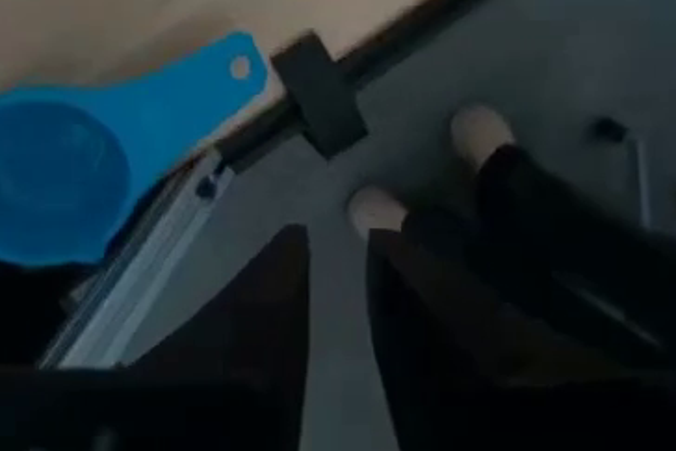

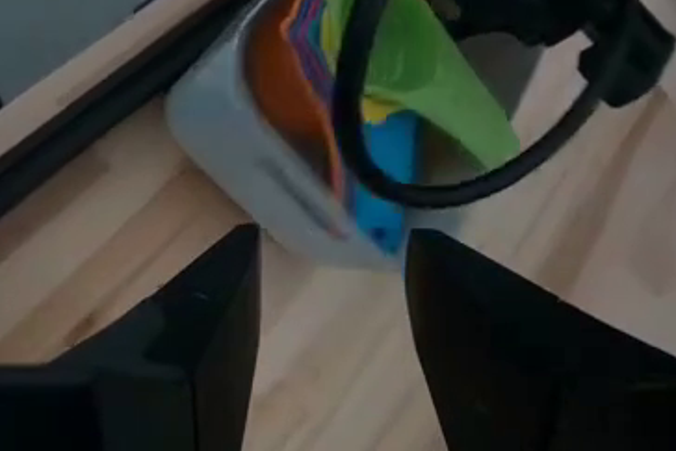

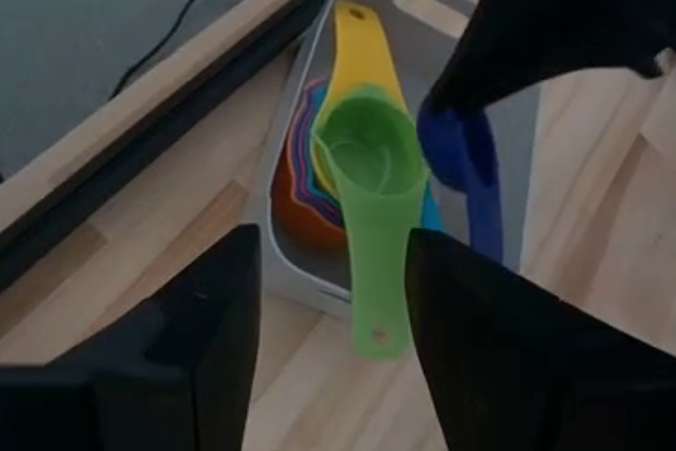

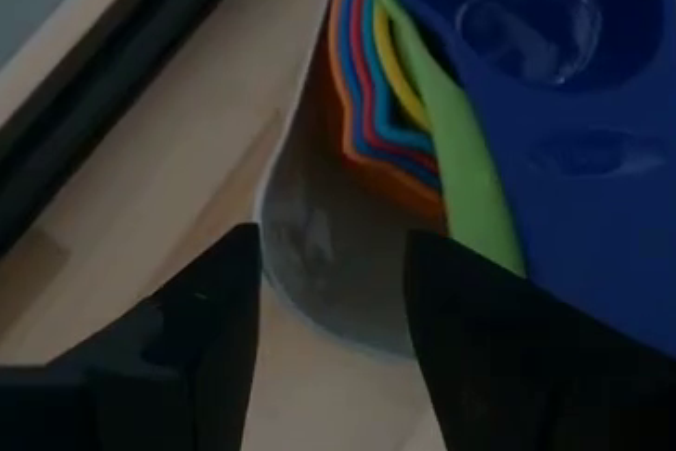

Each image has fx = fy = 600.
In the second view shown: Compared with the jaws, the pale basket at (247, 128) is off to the left.
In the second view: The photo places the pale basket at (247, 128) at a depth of 24.8 centimeters.
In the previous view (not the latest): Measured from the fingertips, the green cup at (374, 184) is 19.8 centimeters away.
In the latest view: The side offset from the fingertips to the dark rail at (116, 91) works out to 6.5 centimeters to the left.
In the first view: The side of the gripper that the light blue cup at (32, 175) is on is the left.
